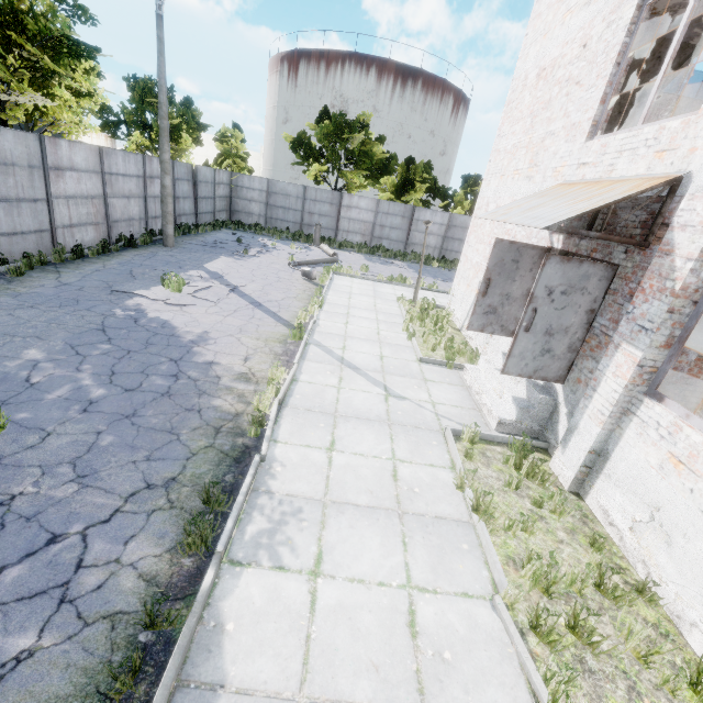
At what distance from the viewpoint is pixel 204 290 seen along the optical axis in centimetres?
1154

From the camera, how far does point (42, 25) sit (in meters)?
11.0

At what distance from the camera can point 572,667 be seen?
3.33m

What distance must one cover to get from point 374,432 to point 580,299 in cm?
410

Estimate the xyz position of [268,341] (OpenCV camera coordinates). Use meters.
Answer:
(-2.09, -0.26, 8.88)

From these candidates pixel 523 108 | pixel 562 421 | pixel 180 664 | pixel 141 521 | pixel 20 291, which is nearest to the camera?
pixel 180 664

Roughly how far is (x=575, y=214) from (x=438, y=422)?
4044mm

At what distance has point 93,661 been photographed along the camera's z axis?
9.14 feet

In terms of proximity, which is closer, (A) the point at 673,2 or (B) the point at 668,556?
(B) the point at 668,556

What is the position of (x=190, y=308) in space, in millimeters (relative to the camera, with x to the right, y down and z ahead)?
(-4585, -1236, 10016)

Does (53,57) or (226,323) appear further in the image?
(53,57)

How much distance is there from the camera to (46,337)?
7184mm

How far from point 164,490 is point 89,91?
24.4 metres

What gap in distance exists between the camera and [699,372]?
17.7 feet

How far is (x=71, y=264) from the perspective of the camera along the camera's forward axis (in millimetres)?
11812

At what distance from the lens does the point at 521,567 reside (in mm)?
4211

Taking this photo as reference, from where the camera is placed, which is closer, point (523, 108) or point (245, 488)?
point (245, 488)

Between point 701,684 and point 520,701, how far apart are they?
1797 millimetres

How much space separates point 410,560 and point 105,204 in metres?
16.9

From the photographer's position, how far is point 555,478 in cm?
585

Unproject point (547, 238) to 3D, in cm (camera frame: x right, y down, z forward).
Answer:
(434, -249, 778)

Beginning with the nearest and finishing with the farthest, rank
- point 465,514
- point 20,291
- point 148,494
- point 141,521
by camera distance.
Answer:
point 141,521
point 148,494
point 465,514
point 20,291

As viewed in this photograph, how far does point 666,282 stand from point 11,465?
27.8 feet
